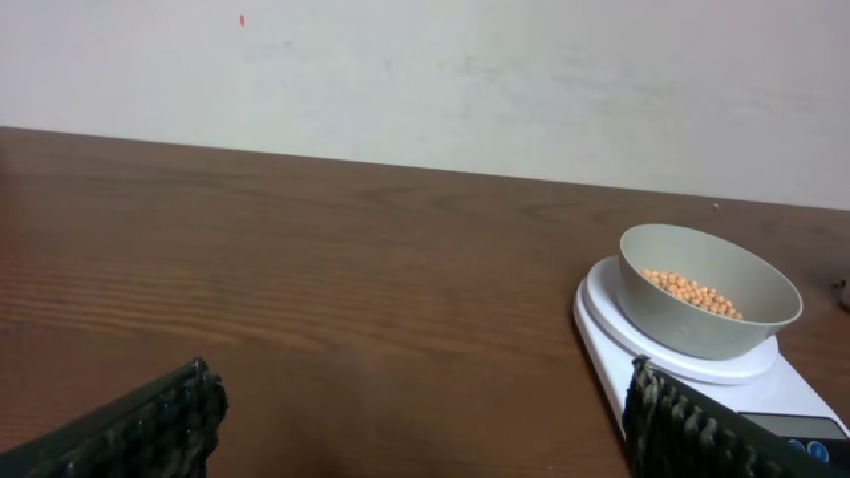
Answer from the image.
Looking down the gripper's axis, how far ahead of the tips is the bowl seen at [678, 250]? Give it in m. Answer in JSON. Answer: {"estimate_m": 0.245}
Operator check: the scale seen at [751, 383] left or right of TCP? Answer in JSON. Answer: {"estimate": "right"}
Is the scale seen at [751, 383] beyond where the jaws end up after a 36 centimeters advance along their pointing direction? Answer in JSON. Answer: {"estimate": false}
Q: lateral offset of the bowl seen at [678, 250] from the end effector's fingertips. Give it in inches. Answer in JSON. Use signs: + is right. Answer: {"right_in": 8.1}
